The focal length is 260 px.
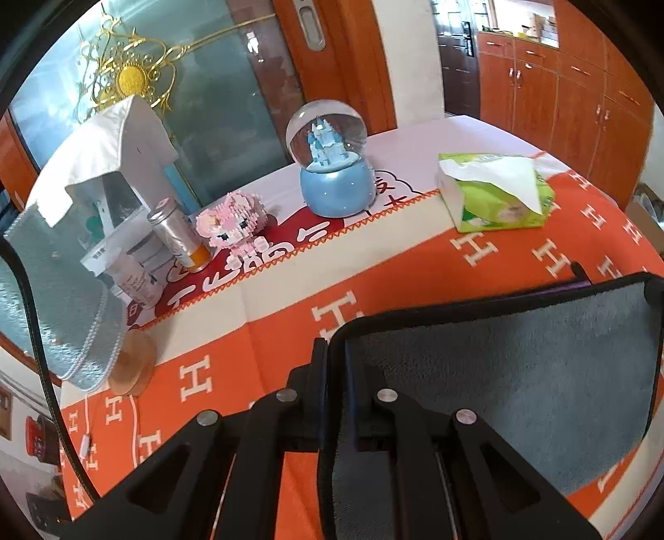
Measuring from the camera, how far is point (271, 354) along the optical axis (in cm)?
23.7

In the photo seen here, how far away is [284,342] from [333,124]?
25.5 cm

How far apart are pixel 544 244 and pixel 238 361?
0.380m

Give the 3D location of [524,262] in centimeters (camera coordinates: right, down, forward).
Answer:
(21.8, -2.2, 22.6)

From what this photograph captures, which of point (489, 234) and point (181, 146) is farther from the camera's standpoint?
point (181, 146)

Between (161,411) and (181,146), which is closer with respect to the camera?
(161,411)

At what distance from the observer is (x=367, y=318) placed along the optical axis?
0.134 m

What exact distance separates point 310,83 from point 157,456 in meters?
0.564

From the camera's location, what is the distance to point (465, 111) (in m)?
2.067

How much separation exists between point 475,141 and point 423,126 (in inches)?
5.37

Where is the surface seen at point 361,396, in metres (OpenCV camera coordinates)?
(0.010, 0.037, 0.077)

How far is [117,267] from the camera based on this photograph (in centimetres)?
26.5

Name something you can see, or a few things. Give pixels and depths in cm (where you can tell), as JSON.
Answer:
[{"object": "blue snow globe", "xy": [332, 166], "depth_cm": 28.6}, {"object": "towel", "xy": [498, 374], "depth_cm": 13.3}, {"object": "grey lampshade", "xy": [50, 299]}, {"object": "pink toy", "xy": [232, 224], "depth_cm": 29.1}, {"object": "can", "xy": [178, 232], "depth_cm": 29.7}]

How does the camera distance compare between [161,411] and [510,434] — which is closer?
[510,434]

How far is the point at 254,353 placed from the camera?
0.242 metres

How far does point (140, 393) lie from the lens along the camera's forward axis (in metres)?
0.234

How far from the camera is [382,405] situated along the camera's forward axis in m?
0.071

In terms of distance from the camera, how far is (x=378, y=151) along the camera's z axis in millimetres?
438
